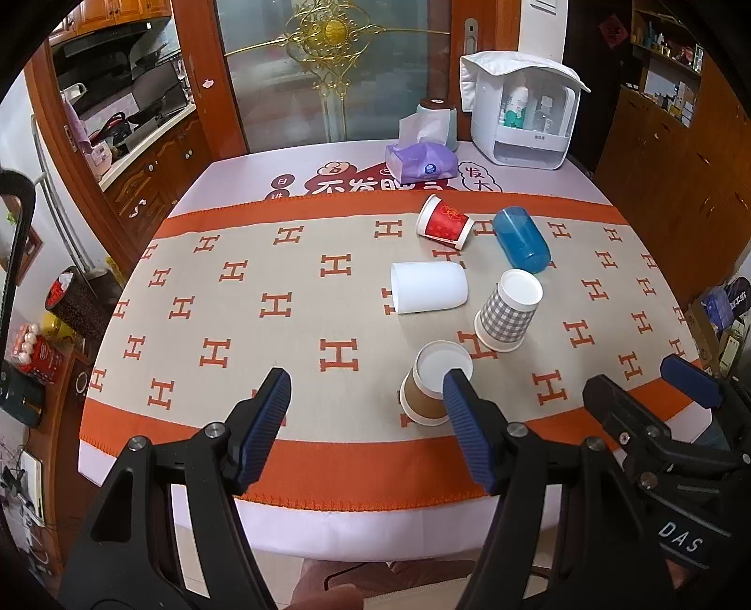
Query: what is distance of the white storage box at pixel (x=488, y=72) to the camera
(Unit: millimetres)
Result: 451
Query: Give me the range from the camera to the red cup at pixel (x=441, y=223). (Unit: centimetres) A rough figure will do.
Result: 42
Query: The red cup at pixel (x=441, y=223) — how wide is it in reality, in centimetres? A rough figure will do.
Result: 8
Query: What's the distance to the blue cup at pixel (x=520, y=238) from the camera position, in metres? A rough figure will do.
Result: 0.40
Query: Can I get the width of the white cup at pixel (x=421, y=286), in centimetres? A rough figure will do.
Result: 6
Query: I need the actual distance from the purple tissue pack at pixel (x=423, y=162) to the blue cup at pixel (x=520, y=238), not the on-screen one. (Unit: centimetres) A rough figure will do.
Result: 27
